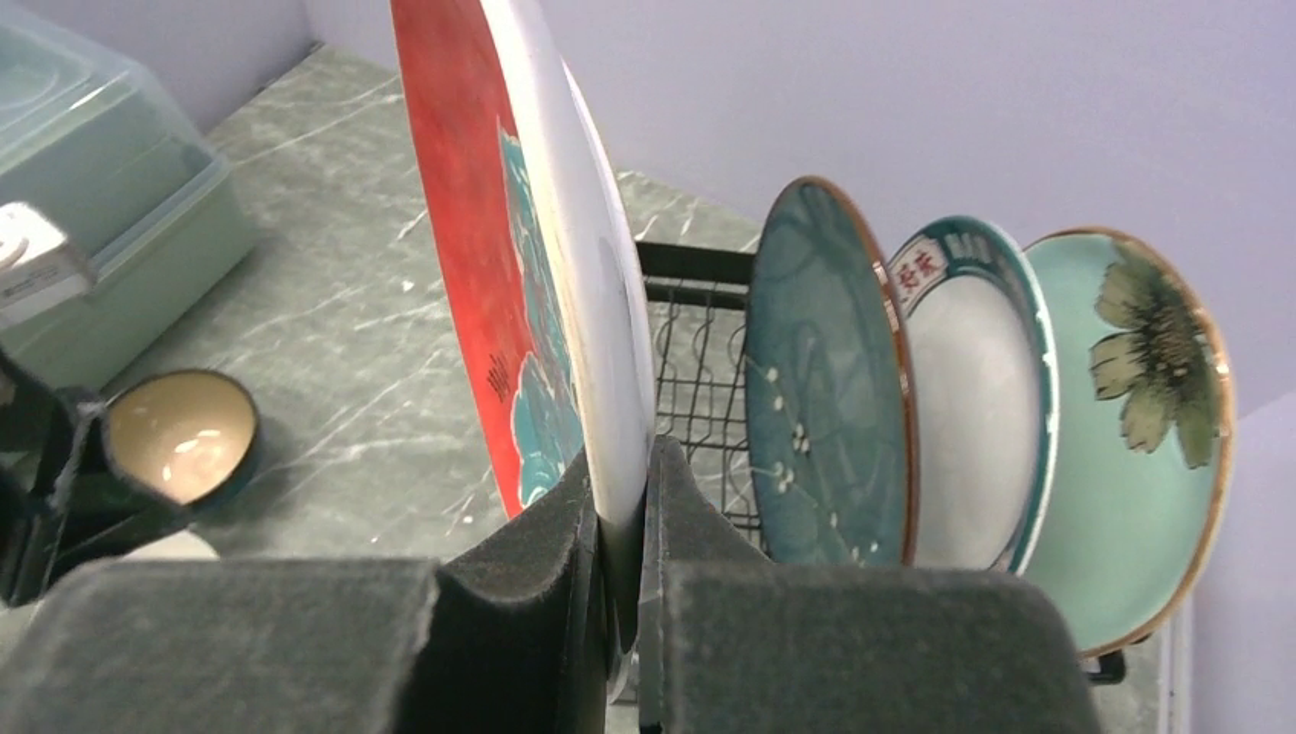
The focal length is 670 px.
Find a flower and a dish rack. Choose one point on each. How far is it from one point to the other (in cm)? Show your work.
Flower: at (1150, 363), depth ≈ 27.4 cm
Dish rack: at (694, 279), depth ≈ 66.2 cm
Offset in the image plane ≈ 19.0 cm
Depth offset = 66.2 - 27.4 = 38.8 cm
Straight-line distance = √(offset in the image plane² + depth offset²) = √(19.0² + 38.8²) = 43.2 cm
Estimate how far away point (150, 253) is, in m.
0.552
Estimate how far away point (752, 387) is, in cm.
40.0
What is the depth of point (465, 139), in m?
0.211
